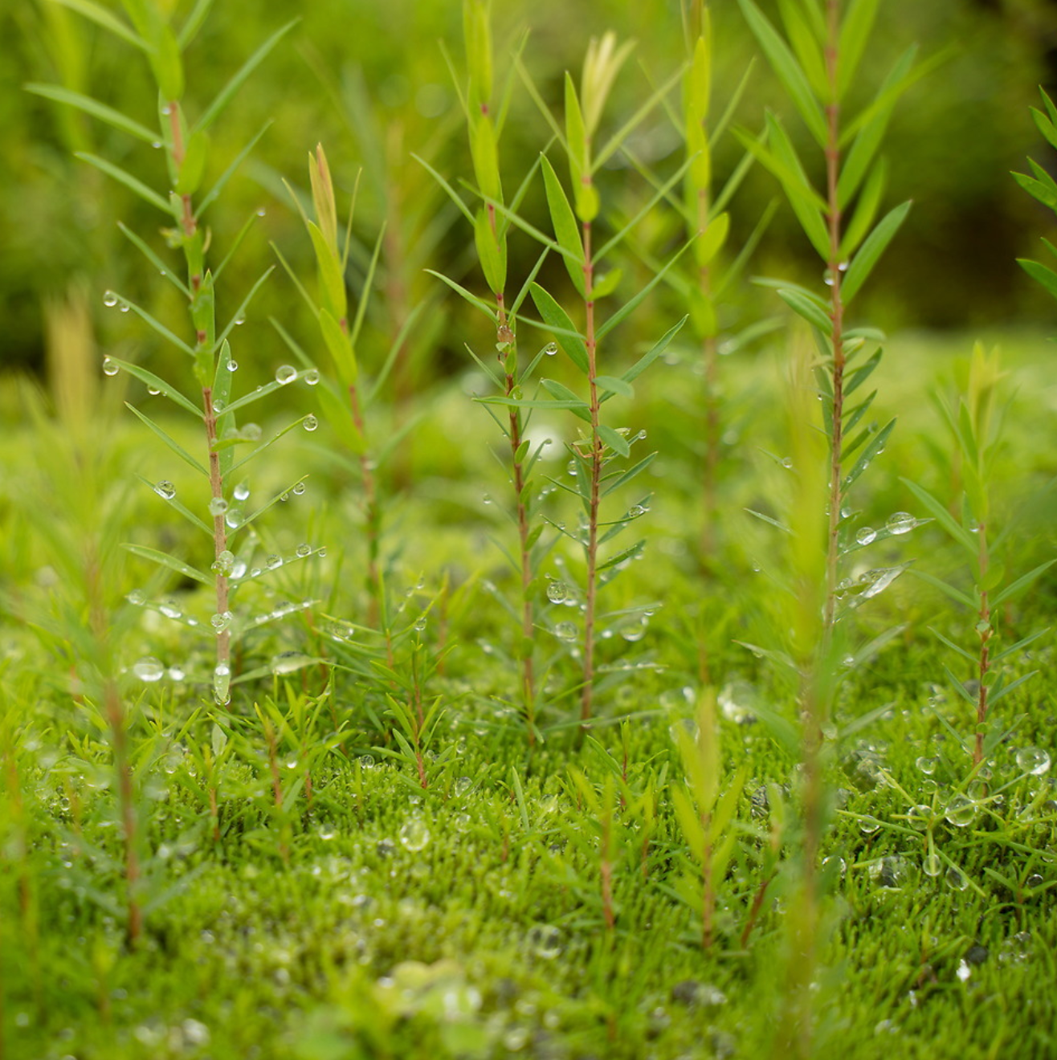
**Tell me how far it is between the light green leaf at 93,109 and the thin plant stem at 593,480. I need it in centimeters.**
I get 5.9 centimeters.

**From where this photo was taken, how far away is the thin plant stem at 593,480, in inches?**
Maybe 4.8 inches.

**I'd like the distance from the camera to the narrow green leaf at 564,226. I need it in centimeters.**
About 11.5 centimeters from the camera.

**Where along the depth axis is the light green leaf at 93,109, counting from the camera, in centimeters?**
Depth: 11.1 centimeters.

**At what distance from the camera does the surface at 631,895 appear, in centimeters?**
Estimated at 11.2 centimeters.

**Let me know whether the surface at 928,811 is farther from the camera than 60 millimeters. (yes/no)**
yes

